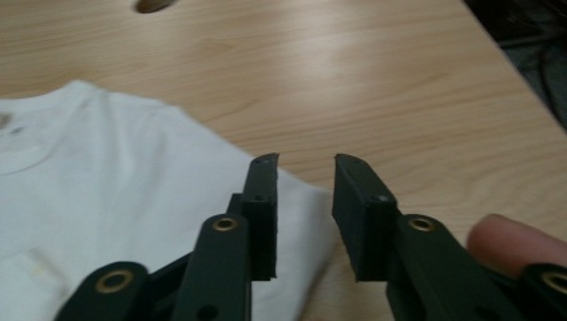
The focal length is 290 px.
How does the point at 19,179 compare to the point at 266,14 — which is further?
the point at 266,14

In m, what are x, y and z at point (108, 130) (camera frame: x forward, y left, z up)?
(0.188, 0.113, 0.019)

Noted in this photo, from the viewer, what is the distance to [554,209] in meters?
0.121

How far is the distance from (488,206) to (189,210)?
0.137 meters

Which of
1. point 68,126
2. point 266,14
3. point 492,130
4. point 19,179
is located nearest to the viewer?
point 492,130

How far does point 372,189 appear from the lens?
0.256ft

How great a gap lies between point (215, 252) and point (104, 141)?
0.521 feet

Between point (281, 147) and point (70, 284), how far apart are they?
0.119 metres

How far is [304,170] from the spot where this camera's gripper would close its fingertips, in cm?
3.8

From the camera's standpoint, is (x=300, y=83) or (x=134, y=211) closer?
(x=134, y=211)

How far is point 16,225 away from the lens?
15.5 centimetres

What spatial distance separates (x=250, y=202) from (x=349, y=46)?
0.165 metres

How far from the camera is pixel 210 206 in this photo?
0.144 m

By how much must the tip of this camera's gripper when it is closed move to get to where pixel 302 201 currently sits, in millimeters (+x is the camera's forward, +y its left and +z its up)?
(28, -1, -13)

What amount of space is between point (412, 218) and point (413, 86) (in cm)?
12.4

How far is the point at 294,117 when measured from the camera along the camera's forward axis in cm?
17.2

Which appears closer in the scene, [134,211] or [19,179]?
[134,211]

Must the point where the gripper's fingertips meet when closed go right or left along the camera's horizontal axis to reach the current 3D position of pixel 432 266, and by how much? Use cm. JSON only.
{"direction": "right", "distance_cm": 2.0}

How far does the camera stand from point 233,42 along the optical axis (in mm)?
224

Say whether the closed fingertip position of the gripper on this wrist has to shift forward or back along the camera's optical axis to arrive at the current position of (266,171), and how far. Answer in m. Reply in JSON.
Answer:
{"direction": "back", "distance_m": 0.021}

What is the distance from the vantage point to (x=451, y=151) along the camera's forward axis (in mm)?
143

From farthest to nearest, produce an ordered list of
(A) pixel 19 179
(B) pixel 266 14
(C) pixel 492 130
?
(B) pixel 266 14
(A) pixel 19 179
(C) pixel 492 130

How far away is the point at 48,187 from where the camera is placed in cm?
16.7

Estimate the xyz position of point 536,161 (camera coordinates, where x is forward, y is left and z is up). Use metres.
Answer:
(0.134, -0.118, 0.000)

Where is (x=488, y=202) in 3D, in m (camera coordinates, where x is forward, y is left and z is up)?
(0.126, -0.090, -0.019)

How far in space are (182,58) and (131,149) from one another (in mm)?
87

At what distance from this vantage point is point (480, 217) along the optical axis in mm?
123
